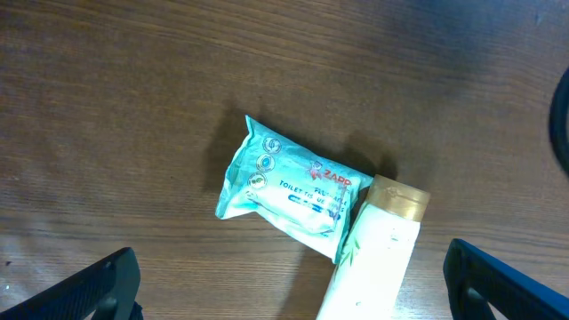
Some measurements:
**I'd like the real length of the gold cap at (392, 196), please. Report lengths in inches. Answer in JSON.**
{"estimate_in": 1.8}

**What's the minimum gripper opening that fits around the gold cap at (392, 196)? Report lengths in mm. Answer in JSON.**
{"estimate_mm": 24}

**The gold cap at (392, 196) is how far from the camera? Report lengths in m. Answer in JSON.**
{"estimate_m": 0.229}

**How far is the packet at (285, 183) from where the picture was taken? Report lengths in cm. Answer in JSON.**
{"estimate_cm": 22.0}

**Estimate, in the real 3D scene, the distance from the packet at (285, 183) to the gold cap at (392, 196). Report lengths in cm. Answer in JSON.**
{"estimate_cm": 8.6}

